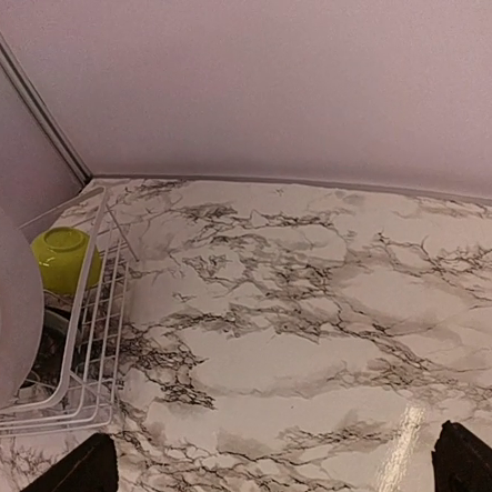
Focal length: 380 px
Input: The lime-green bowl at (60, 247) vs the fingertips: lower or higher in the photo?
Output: higher
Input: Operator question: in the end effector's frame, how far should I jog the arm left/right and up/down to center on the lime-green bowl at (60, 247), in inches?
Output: left 10.5 inches, down 3.4 inches
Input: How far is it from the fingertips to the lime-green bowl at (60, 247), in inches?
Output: about 17.5 inches
